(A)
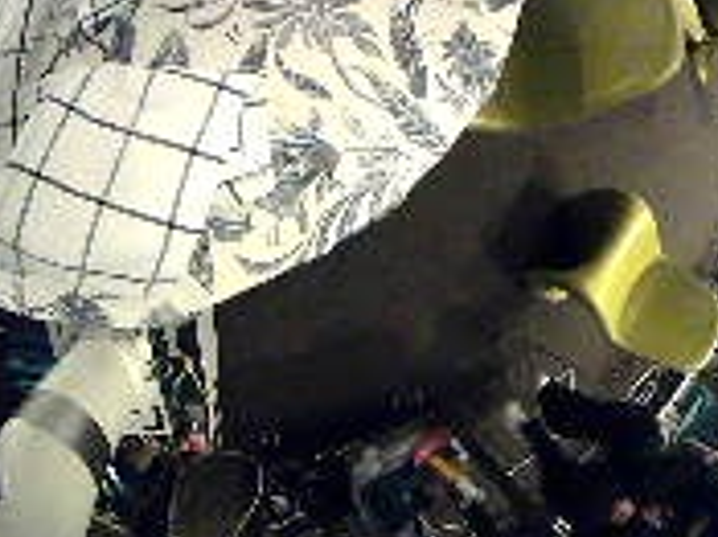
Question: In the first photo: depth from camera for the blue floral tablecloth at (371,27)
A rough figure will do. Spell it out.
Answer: Two hundred forty-nine millimetres

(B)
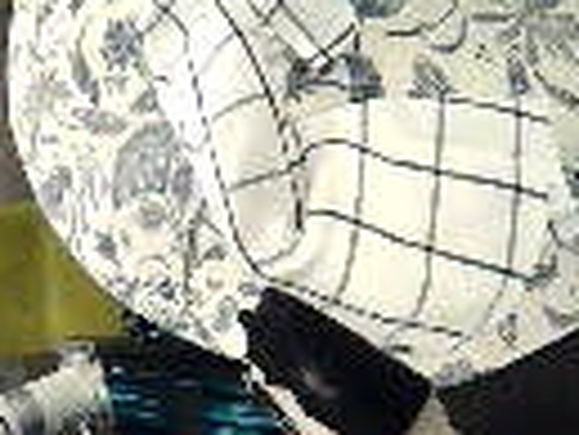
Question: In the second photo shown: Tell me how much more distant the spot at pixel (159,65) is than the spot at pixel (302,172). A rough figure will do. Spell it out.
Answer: Sixty-six millimetres

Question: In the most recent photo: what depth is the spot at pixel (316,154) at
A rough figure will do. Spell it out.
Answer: Two hundred fifty-five millimetres

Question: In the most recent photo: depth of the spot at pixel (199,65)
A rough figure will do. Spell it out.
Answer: Two hundred eighty-one millimetres

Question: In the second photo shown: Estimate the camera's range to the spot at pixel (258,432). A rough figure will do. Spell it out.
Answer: Three hundred ninety-two millimetres

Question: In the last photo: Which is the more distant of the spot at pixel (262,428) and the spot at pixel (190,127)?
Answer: The spot at pixel (262,428)

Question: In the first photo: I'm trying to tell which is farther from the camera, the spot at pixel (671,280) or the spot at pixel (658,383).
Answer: The spot at pixel (658,383)

